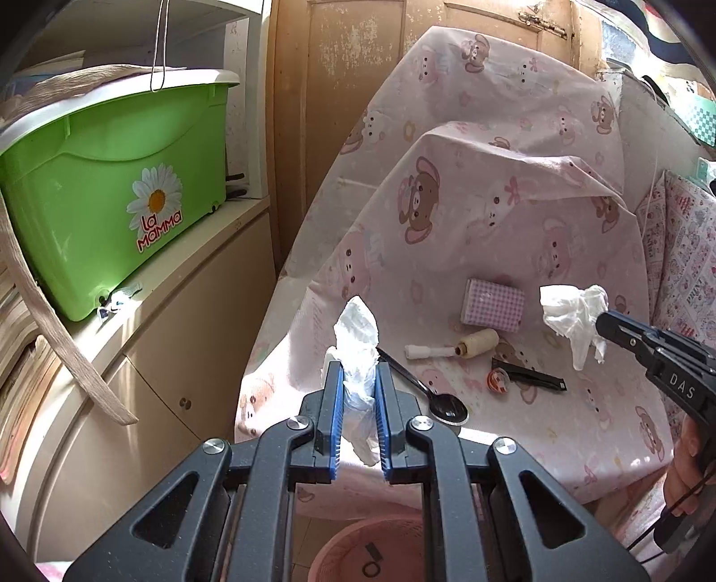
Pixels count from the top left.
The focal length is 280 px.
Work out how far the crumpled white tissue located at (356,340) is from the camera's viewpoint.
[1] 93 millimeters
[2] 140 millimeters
[2]
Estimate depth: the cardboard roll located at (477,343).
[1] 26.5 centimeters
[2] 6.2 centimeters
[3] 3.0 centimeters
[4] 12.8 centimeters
[1]
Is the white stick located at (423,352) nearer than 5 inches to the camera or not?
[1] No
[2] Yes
[1]
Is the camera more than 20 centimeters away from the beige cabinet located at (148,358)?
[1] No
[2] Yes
[2]
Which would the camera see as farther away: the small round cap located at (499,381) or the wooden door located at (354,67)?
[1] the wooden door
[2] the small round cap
[1]
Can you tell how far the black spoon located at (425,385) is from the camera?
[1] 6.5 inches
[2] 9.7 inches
[2]
